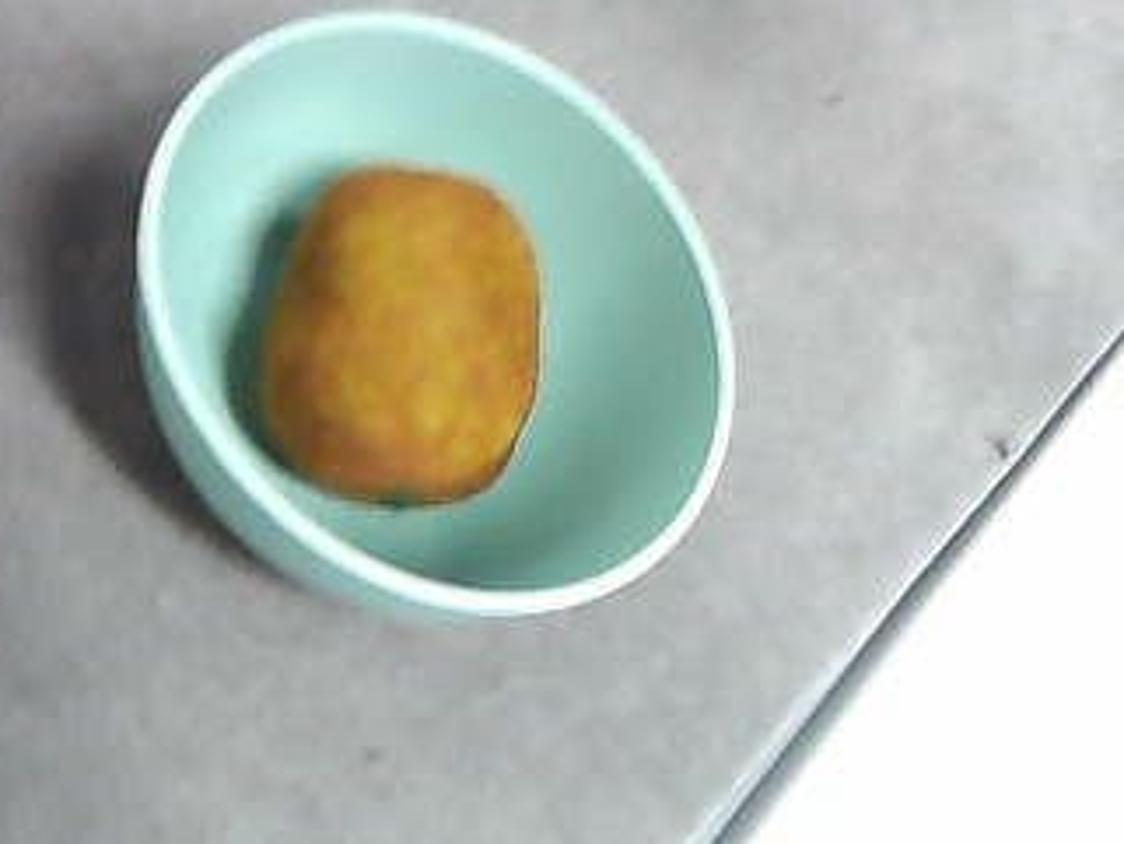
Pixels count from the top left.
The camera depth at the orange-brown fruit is 303 millimetres.
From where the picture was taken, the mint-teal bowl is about 335 millimetres away.
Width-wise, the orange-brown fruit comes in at 55 millimetres.
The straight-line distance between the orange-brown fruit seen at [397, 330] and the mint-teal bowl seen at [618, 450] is 57 millimetres.
